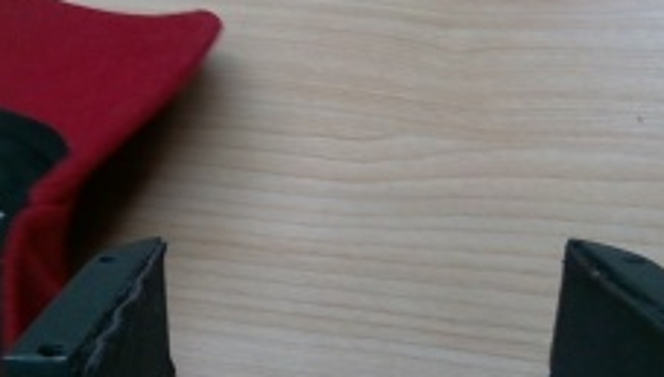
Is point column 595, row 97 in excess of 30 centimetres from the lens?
Nope

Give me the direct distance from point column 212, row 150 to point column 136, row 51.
5.2 centimetres

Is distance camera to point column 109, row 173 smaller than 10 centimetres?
Nope

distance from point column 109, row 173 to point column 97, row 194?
0.9 centimetres

